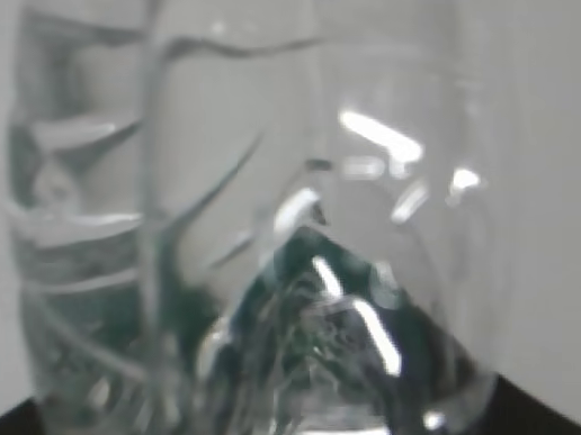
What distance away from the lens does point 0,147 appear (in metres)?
0.283

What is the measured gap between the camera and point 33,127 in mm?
274

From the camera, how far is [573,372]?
12.31 inches

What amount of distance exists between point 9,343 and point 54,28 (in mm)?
173

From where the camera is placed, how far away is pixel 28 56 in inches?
10.65

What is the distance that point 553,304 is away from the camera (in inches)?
12.56

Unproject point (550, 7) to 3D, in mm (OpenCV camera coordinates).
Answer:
(160, -131, 343)

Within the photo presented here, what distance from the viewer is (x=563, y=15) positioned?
0.340 meters

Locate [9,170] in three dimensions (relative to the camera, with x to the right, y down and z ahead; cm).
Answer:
(-14.9, -2.5, 29.0)

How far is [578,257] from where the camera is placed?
0.320 m

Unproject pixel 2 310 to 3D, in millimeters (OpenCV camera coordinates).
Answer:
(-156, 50, 300)

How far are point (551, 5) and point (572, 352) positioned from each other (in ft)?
0.682

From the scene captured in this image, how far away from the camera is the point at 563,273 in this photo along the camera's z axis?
0.320m

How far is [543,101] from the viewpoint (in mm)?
337
